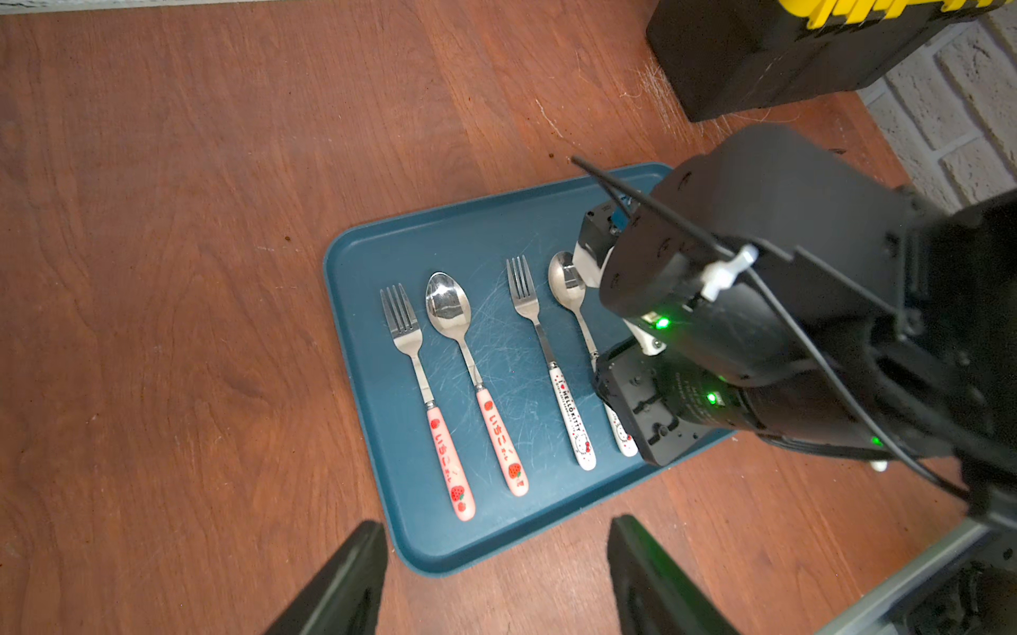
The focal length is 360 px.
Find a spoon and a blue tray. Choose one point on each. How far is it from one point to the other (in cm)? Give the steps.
Spoon: pixel (446, 300), depth ~ 29.8 cm
Blue tray: pixel (527, 221), depth ~ 35.3 cm
Offset across the image ~ 10.5 cm
Depth offset = 35.3 - 29.8 = 5.5 cm
Straight-line distance = sqrt(offset across the image**2 + depth offset**2) = sqrt(10.5**2 + 5.5**2) = 11.9 cm
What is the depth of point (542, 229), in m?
0.353
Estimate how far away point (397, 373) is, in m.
0.291
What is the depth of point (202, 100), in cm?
32.9
